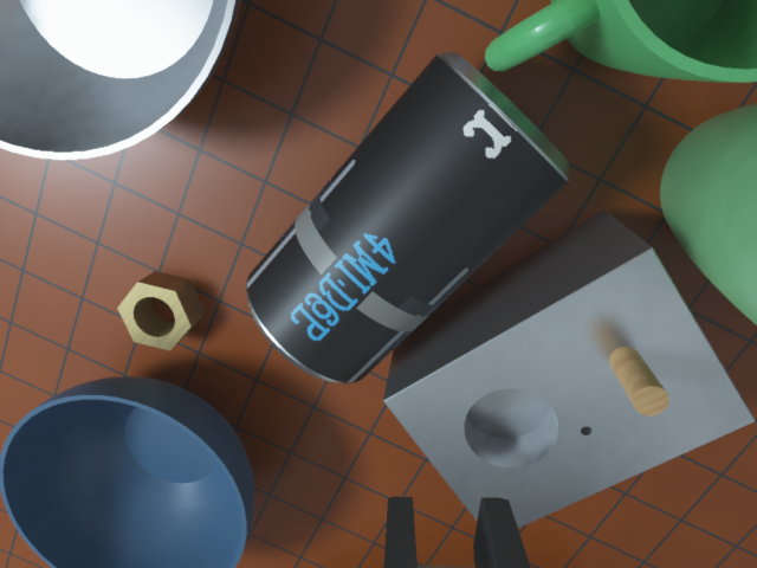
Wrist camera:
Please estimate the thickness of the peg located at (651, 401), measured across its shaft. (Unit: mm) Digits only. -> 11
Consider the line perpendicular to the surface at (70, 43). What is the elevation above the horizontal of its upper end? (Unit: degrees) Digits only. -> 90
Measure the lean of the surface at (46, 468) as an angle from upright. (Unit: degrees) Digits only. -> 24
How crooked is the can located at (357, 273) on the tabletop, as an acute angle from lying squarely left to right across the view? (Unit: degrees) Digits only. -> 48
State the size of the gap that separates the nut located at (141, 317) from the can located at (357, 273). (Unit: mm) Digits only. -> 46
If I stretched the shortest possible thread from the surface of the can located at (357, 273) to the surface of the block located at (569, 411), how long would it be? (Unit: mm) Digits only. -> 6
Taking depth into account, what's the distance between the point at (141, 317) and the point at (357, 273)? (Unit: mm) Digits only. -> 137
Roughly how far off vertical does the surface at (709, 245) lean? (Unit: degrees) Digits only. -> 3
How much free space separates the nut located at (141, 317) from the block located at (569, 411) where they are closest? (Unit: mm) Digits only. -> 97
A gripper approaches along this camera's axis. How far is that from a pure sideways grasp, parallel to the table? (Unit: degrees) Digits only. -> 69
